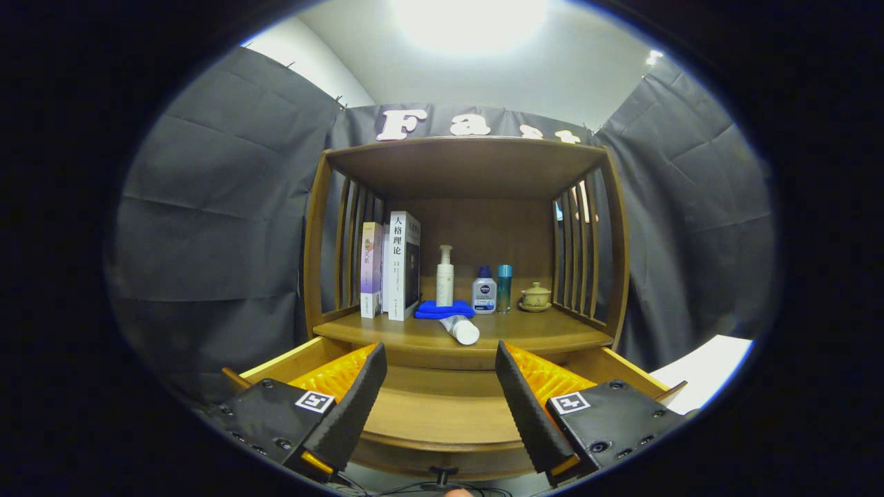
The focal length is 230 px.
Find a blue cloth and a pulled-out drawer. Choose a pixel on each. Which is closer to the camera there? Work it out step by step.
Blue cloth: pixel (437, 313), depth ≈ 49.7 cm
Pulled-out drawer: pixel (442, 414), depth ≈ 25.7 cm
Compare the depths: 25.7 < 49.7
Closer to the camera: pulled-out drawer
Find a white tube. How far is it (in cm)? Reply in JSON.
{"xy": [461, 329], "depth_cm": 33.2}
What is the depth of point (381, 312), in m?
0.509
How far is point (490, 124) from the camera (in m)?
0.914
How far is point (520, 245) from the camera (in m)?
0.645
